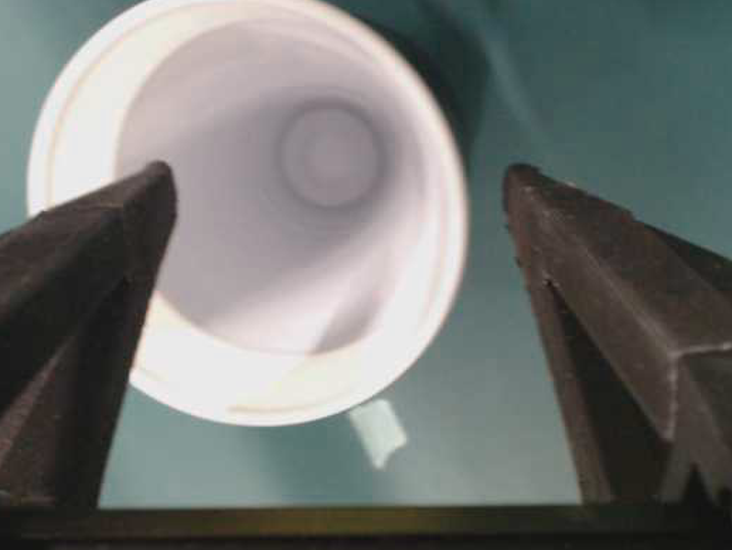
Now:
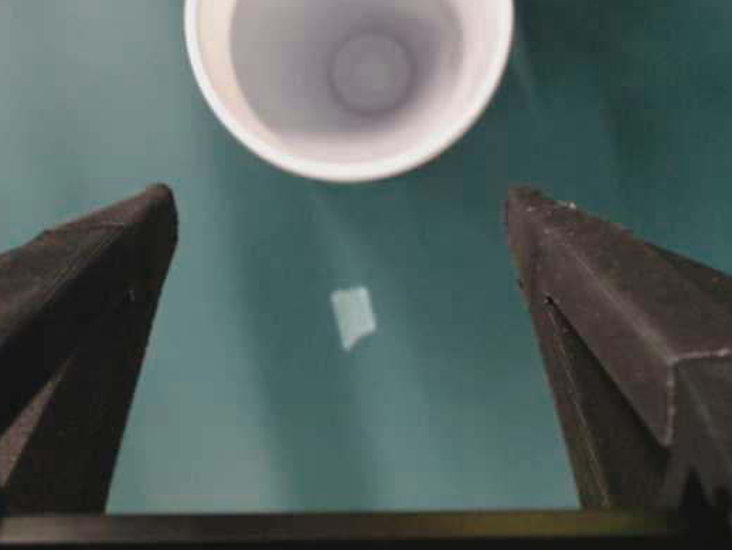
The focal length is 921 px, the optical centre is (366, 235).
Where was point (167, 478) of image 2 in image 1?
out of view
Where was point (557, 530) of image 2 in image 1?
on the gripper
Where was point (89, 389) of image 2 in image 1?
on the gripper
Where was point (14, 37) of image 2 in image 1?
out of view
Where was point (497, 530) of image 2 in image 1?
on the gripper
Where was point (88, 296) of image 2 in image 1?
on the gripper
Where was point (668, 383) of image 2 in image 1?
on the gripper
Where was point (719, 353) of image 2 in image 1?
on the gripper
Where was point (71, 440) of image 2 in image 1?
on the gripper
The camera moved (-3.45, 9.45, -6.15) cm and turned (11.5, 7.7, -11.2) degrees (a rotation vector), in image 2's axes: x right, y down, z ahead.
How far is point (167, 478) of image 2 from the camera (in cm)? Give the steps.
In image 1: out of view, so can't triangulate
Estimated depth ~ 30.9 cm
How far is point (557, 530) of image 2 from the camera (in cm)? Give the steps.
In image 1: it moves with the camera, so can't triangulate
Estimated depth ~ 7.7 cm
